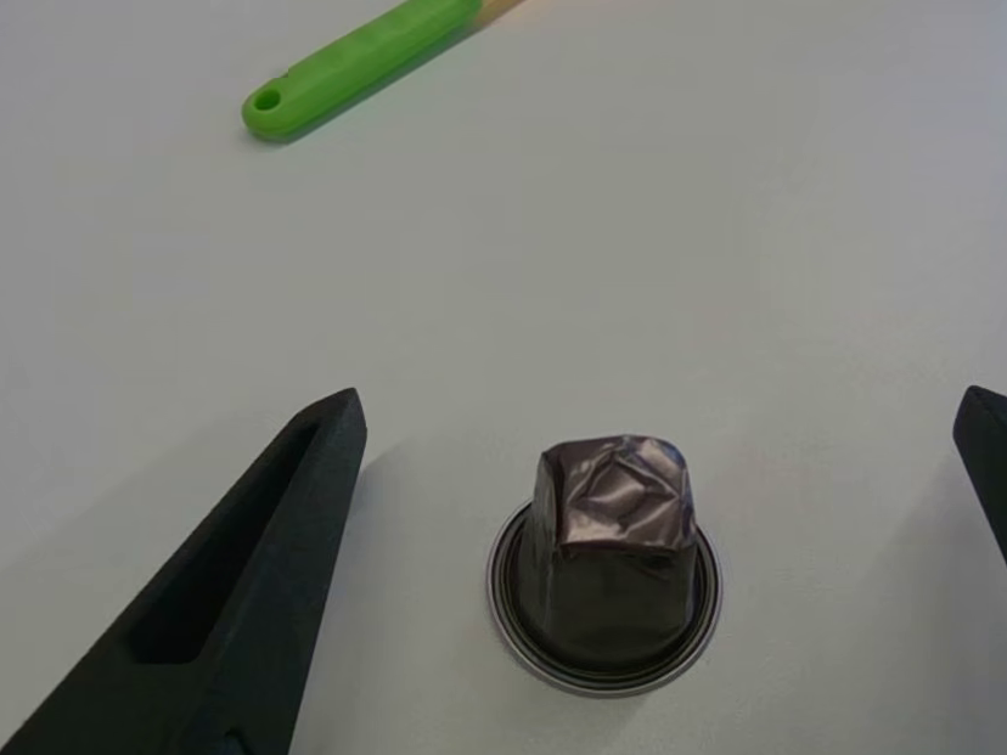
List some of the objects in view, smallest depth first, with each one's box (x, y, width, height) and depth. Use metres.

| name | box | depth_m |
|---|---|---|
| dark metallic coffee capsule | [488, 435, 231, 260] | 0.104 |
| green handled utensil | [242, 0, 275, 141] | 0.191 |

